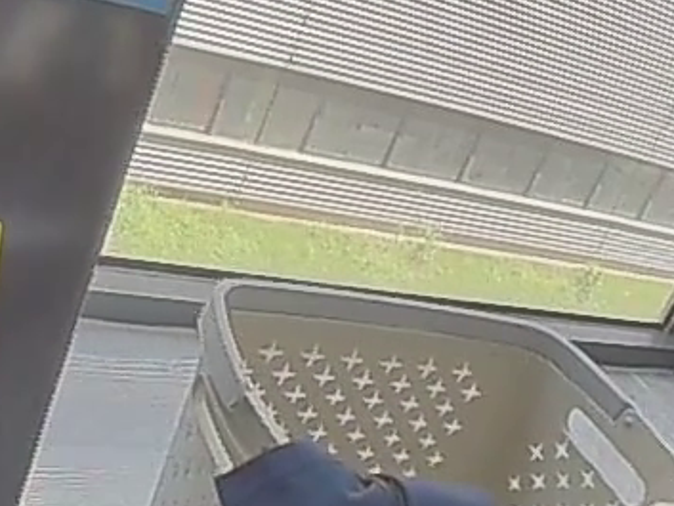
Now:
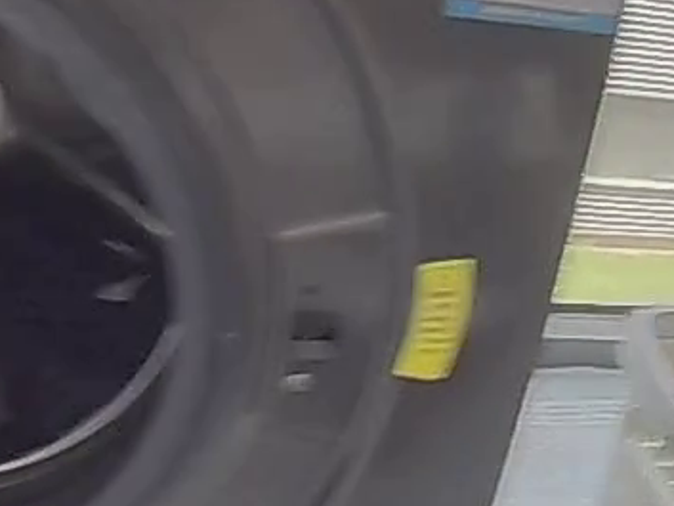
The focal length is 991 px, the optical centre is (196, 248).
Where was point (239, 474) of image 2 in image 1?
out of view
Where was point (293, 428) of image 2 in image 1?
out of view
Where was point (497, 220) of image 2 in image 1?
[36, 185]
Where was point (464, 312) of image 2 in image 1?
out of view
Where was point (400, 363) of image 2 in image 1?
out of view
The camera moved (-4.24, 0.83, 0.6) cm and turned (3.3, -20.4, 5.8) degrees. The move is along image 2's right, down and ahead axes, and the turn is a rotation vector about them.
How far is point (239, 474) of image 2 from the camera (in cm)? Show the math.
Same point in image 1: out of view, so can't triangulate
Depth by eye ≈ 42.1 cm
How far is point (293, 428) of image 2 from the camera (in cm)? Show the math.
Same point in image 1: out of view, so can't triangulate
Depth by eye ≈ 41.0 cm
